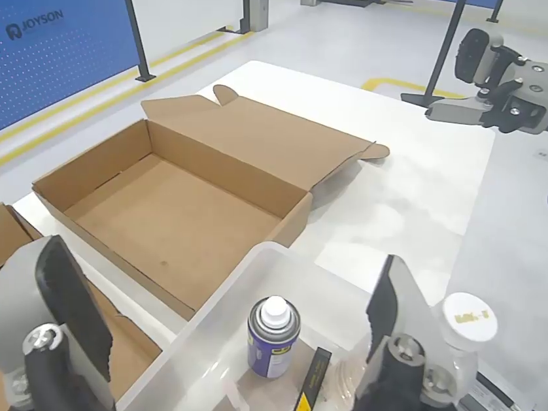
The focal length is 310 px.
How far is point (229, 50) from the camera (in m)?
2.999
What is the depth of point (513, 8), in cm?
314.8
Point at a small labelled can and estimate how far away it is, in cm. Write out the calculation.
Pixel: (273, 319)
Edge pixels: (248, 329), (294, 343)
Size in pixels = sqrt((294 - 248)**2 + (343 - 329)**2) = 48 px
Actual size ~ 3.6 cm
Distance = focal length * actual size / size in pixels = 310 * 3.6 / 48 = 23.2 cm
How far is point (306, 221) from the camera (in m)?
0.439
